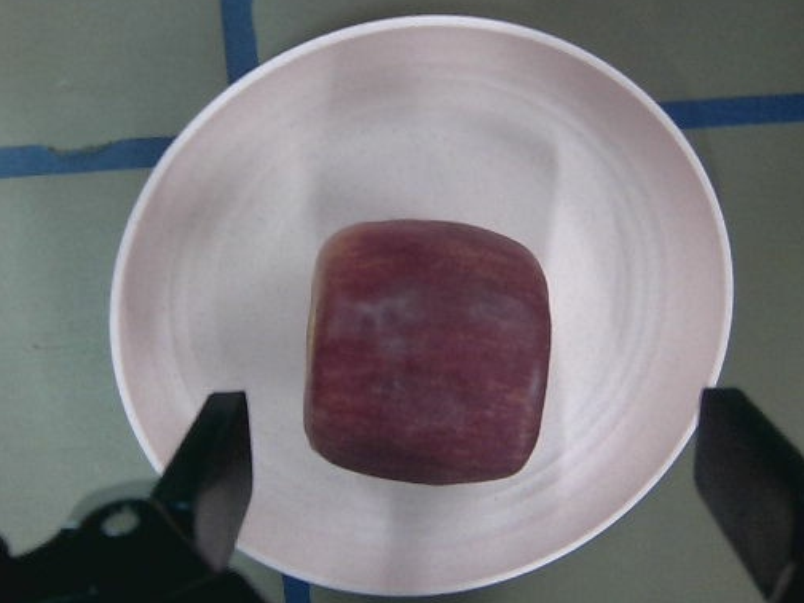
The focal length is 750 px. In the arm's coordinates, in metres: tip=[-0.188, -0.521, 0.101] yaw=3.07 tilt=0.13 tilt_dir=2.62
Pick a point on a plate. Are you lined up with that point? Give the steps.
Plate: at (480, 122)
Going straight down, the gripper lands at: (457, 367)
Offset right in the picture ~ 0.019 m
Offset up in the picture ~ 0.049 m
Picture right, in the arm's axes = (cos(yaw), sin(yaw)) = (cos(3.07), sin(3.07)) = (-0.997, 0.072)
Picture up, in the arm's axes = (-sin(yaw), cos(yaw)) = (-0.072, -0.997)
Move = offset right * picture right + offset up * picture up = 0.019 * (-0.997, 0.072) + 0.049 * (-0.072, -0.997) = (-0.022, -0.047) m
Target = tip + move = (-0.188, -0.521) + (-0.022, -0.047) = (-0.210, -0.568) m
Distance to move = sqrt((-0.022)**2 + (-0.047)**2) = 0.052 m
Lined up (within 0.02 m)? 0.052 >= 0.02, so no
